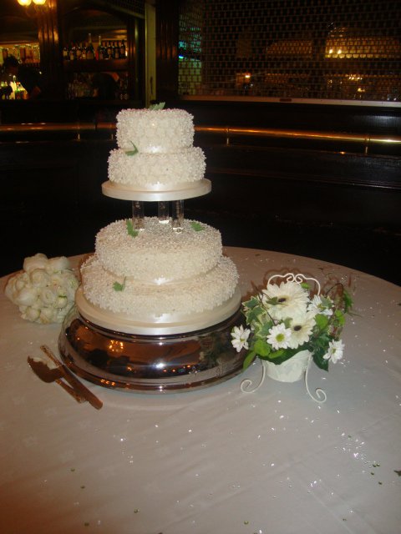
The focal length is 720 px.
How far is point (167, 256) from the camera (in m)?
1.406
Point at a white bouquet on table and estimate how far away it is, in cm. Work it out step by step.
Position in the image: (43, 289)
Edges: (22, 318), (65, 257)
Apparent size = sqrt((65 - 22)^2 + (318 - 257)^2) = 75 px
True size ≈ 16.8 cm
Distance = focal length * true size / apparent size = 720 * 16.8 / 75 = 161.3 cm
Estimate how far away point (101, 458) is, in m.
1.200
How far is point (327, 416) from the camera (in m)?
1.312
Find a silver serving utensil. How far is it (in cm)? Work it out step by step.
Position in the image: (73, 380)
Edges: (41, 345), (99, 409)
Apparent size = sqrt((99 - 41)^2 + (409 - 345)^2) = 86 px
True size ≈ 16.5 cm
Distance = focal length * true size / apparent size = 720 * 16.5 / 86 = 138.1 cm
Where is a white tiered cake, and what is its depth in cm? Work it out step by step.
Position in the image: (154, 269)
Edges: (154, 387), (159, 109)
Apparent size = sqrt((159 - 154)^2 + (387 - 109)^2) = 278 px
True size ≈ 55.4 cm
Distance = focal length * true size / apparent size = 720 * 55.4 / 278 = 143.5 cm
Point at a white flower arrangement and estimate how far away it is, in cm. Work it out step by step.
Position in the image: (293, 322)
Edges: (231, 334), (348, 311)
Apparent size = sqrt((348 - 231)^2 + (334 - 311)^2) = 119 px
True size ≈ 22.6 cm
Distance = focal length * true size / apparent size = 720 * 22.6 / 119 = 136.7 cm
